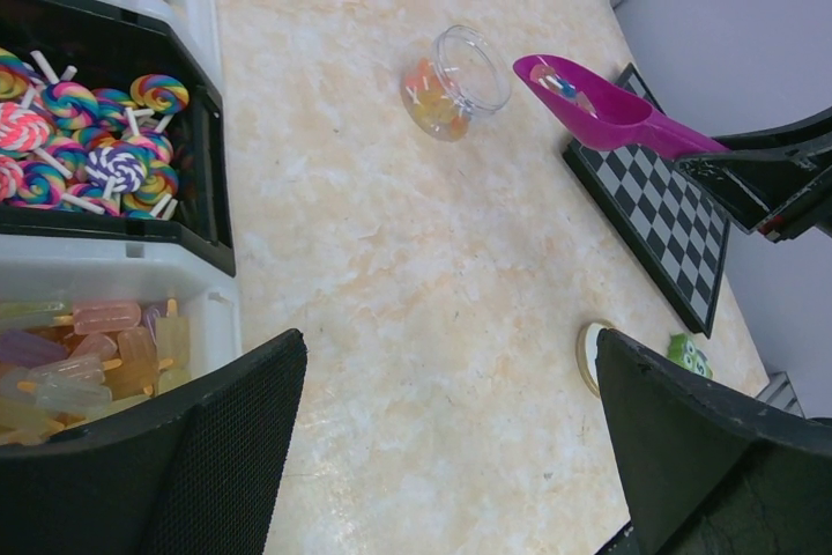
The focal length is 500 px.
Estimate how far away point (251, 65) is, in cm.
36.8
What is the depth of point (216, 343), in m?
0.251
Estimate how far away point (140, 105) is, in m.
0.281
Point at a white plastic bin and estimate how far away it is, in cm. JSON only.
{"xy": [8, 266], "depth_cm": 18.8}
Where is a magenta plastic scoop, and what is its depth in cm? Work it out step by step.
Pixel: (624, 121)
Edges: (514, 68), (678, 156)
Span in pixels = √((678 − 514)² + (156 − 68)²) = 186 px
Actual span ≈ 15.1 cm
Depth = focal length × actual span / span in pixels = 500 × 15.1 / 186 = 40.6 cm
